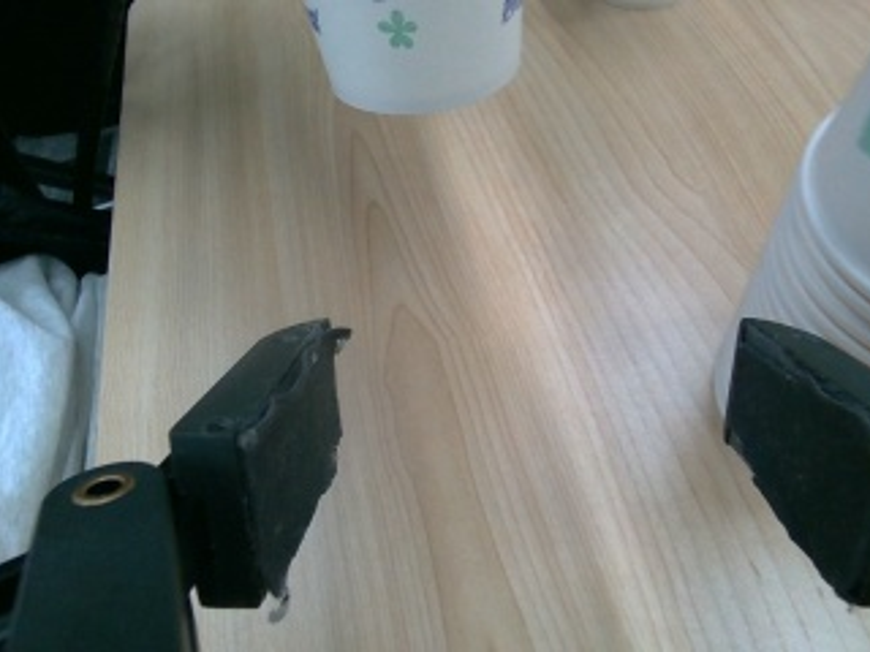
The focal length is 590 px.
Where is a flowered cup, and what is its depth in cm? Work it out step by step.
Pixel: (420, 55)
Edge pixels: (322, 57), (517, 57)
Apparent size = 517 − 322 = 195 px
Actual size ≈ 5.0 cm
Distance from the camera = focal length × actual size ÷ apparent size = 590 × 5.0 ÷ 195 = 15.1 cm
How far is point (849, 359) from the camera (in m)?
0.083
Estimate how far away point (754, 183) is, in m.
0.240
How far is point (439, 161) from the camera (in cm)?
27.3
